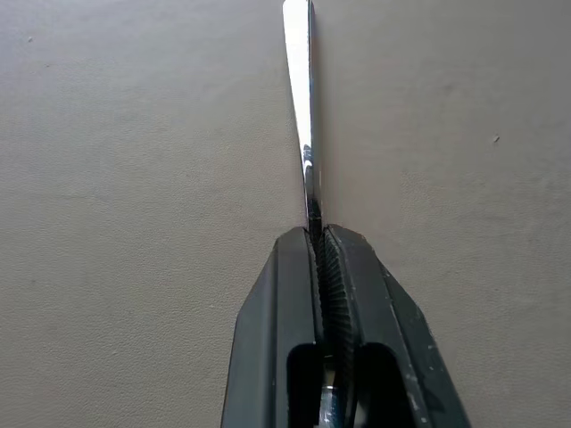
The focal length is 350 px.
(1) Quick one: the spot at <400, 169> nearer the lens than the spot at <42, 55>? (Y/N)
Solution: Y
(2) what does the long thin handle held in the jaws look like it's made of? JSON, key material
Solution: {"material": "metal"}
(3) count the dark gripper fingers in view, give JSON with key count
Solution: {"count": 2}
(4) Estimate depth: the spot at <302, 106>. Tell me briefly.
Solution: It's roughly 12.2 cm from the lens.
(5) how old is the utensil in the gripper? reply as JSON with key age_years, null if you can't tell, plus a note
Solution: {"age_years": null, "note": "can't tell the age from a photo"}
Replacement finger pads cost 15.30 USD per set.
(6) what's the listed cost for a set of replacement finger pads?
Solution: 15.30 USD per set
